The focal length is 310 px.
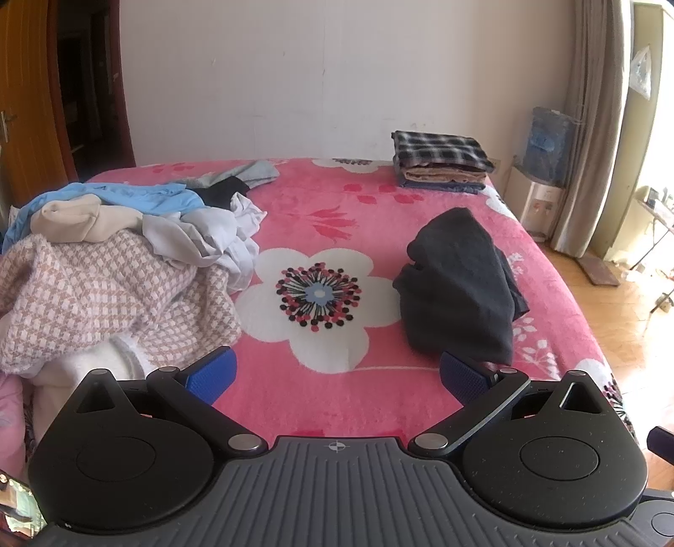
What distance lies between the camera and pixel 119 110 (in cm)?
137.3

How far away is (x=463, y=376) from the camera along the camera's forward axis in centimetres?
11.8

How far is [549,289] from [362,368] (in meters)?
0.363

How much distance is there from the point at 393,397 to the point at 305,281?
219 mm

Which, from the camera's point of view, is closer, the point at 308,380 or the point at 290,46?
the point at 308,380

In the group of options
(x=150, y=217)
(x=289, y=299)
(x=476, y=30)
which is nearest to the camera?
(x=150, y=217)

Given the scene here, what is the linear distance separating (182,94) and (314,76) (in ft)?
2.402

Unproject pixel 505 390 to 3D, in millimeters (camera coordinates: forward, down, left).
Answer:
(77, 32, -48)

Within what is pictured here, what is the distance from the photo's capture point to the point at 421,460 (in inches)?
2.11

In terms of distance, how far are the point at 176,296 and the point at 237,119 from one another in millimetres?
1427

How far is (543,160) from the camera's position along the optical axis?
125.8 cm

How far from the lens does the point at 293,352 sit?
1.229ft

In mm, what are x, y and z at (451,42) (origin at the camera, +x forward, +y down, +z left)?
(1126, -1133, -548)

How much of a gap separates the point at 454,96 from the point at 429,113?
0.548 ft

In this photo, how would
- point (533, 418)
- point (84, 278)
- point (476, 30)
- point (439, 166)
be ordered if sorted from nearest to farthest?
1. point (533, 418)
2. point (84, 278)
3. point (439, 166)
4. point (476, 30)

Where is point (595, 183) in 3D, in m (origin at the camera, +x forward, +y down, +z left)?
(1.113, -0.467, -1.267)

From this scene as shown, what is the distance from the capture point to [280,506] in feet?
0.137

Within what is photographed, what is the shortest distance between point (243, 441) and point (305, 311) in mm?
368

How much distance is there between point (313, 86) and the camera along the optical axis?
52.85 inches

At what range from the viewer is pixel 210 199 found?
0.554m

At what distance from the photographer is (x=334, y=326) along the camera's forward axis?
0.408 metres

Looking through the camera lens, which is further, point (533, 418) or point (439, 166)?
point (439, 166)
